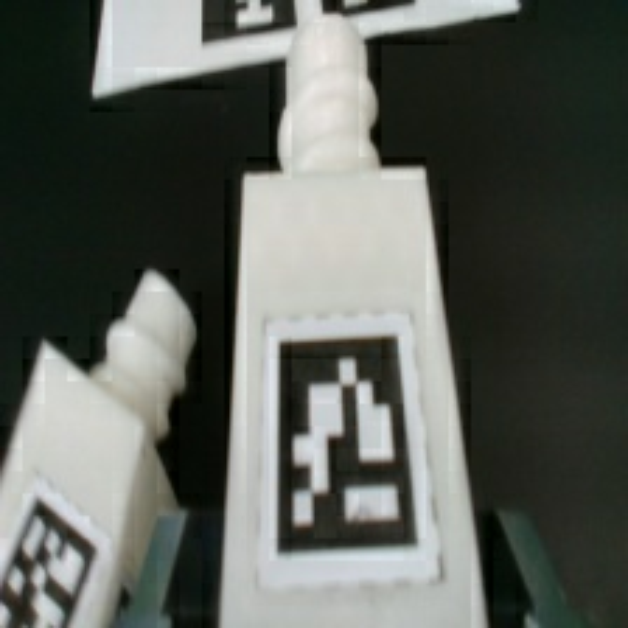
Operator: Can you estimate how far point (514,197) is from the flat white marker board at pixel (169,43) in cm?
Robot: 17.0 centimetres
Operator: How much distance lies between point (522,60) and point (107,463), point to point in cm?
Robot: 20.1 centimetres
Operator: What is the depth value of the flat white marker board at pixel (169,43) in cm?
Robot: 22.6 centimetres
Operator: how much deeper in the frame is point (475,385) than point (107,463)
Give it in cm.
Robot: 4.4 centimetres
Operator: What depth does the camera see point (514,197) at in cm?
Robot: 18.5 centimetres
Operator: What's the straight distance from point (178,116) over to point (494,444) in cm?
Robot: 15.8 centimetres
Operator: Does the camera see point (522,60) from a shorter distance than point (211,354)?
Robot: no
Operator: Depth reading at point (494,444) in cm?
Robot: 15.1 centimetres
